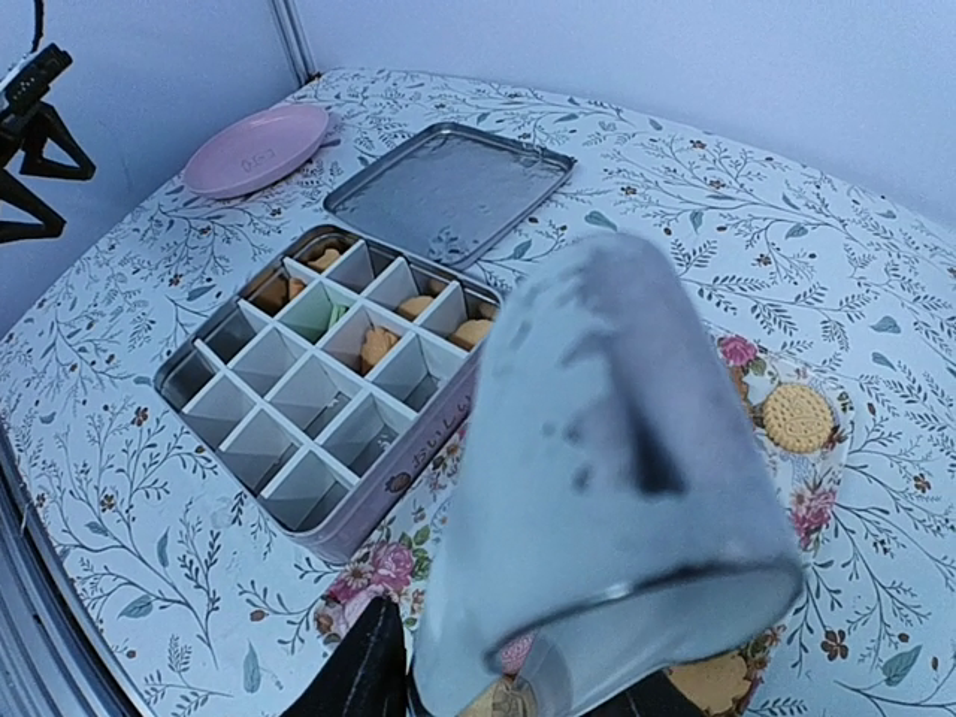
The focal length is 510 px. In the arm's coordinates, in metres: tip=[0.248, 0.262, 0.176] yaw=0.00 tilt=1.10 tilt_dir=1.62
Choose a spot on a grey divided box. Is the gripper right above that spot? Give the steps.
Grey divided box: at (323, 436)
Spot straight below the gripper: (527, 661)
Error right in the picture ≈ -0.099 m
Error up in the picture ≈ 0.111 m
Picture right, in the arm's axes = (cos(yaw), sin(yaw)) = (cos(0.00), sin(0.00)) = (1.000, 0.000)
Picture up, in the arm's axes = (-sin(yaw), cos(yaw)) = (0.000, 1.000)
Move = error right * picture right + error up * picture up = -0.099 * (1.000, 0.000) + 0.111 * (0.000, 1.000) = (-0.099, 0.111) m
Target = tip + move = (0.248, 0.262) + (-0.099, 0.111) = (0.149, 0.373) m
Length of the move = sqrt((-0.099)^2 + 0.111^2) = 0.149 m
Lined up (within 0.02 m)? 0.149 >= 0.02, so no
